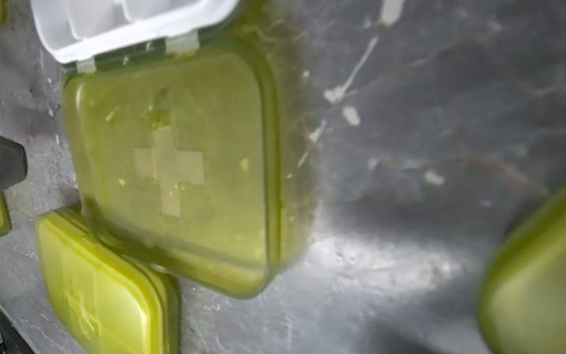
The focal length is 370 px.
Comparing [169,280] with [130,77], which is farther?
[169,280]

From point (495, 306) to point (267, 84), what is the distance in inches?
2.58

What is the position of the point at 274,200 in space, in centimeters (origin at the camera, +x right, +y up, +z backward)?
(-0.3, -0.6, -11.0)

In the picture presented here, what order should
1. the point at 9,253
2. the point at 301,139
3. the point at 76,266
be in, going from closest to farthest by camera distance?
the point at 301,139, the point at 76,266, the point at 9,253

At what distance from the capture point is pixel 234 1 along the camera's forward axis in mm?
91

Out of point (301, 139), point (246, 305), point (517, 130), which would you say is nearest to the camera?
point (517, 130)

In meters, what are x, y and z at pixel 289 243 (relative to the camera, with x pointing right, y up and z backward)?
(0.001, -0.019, -0.118)

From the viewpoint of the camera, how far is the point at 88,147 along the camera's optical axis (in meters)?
0.148

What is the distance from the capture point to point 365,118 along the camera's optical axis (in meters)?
0.099

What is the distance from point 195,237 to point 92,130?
63mm

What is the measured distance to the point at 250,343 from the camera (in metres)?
0.138

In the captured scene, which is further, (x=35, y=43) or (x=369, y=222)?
(x=35, y=43)

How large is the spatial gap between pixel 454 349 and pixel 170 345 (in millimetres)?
105

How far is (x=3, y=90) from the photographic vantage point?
0.195 m

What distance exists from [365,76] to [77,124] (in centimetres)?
11.5

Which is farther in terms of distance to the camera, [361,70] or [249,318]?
[249,318]

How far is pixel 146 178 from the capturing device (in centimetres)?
13.4

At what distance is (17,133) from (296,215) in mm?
188

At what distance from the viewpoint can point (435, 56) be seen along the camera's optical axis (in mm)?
90

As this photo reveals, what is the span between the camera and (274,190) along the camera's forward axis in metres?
0.109

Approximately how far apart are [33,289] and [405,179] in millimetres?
298

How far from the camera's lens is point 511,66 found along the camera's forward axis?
85mm

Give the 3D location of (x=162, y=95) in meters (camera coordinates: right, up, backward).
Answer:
(-0.039, 0.025, -0.120)
